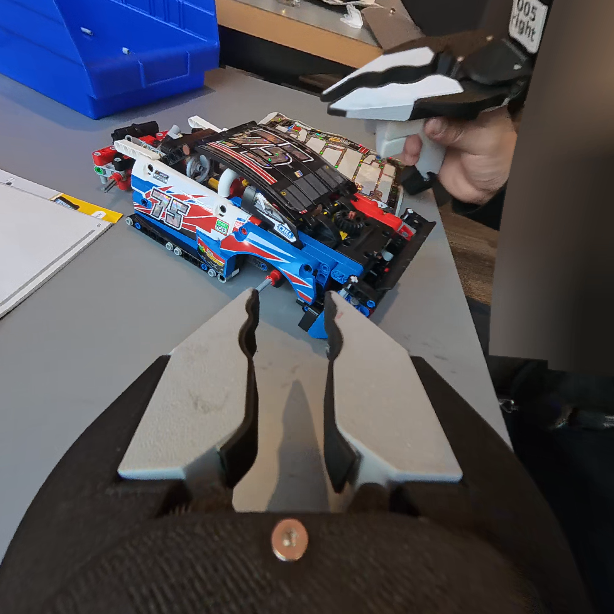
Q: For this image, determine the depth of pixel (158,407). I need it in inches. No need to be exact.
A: about 3 in
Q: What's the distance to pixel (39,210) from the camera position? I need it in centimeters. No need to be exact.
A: about 23 cm
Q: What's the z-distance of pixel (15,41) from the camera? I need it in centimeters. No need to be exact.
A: about 29 cm
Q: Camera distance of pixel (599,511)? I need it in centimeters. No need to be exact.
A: about 21 cm
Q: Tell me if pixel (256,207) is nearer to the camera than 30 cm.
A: yes
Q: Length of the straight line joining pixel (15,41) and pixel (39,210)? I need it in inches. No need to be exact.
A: about 8 in
